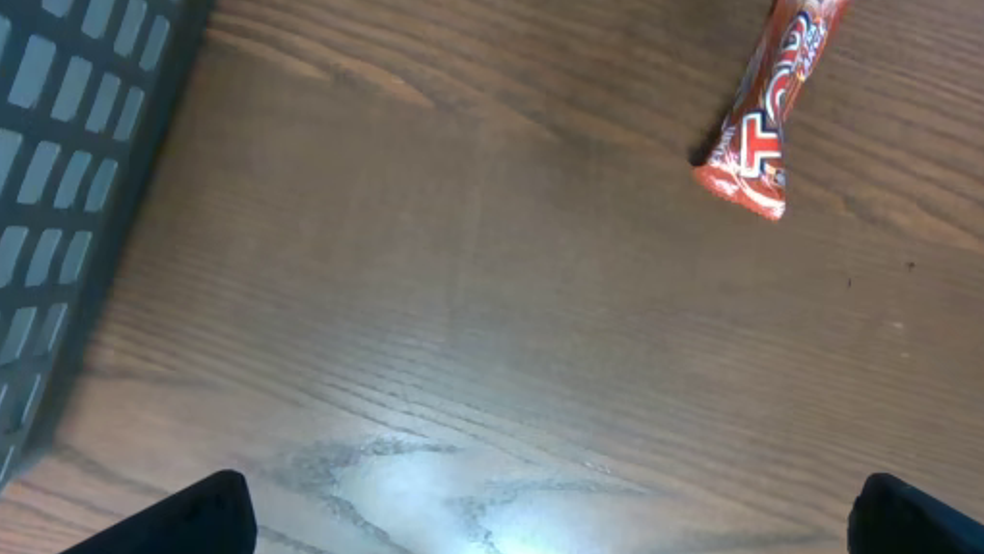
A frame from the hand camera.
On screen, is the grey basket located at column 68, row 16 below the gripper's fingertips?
No.
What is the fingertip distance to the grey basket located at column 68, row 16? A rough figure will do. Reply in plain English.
Distance from the fingertips to the grey basket located at column 68, row 16: 27 centimetres.
